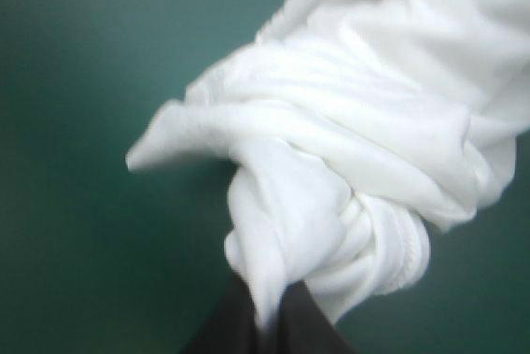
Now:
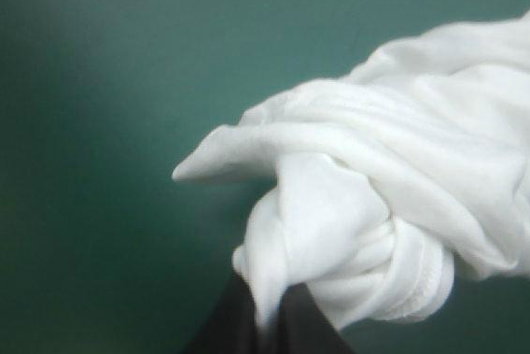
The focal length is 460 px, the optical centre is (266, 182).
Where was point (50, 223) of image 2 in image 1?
out of view
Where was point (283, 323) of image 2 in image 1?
on the gripper
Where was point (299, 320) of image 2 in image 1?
on the gripper
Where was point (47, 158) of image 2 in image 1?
[51, 297]
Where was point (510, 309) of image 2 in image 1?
out of view
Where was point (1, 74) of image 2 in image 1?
out of view
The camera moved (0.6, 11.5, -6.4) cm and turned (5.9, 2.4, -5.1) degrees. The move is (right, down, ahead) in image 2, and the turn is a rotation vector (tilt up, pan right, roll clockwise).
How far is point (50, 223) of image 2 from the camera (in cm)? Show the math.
Match in image 1: out of view, so can't triangulate
Depth by eye: about 35.2 cm
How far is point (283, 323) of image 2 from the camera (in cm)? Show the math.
Match in image 1: it moves with the camera, so can't triangulate
Depth by eye: about 9.1 cm
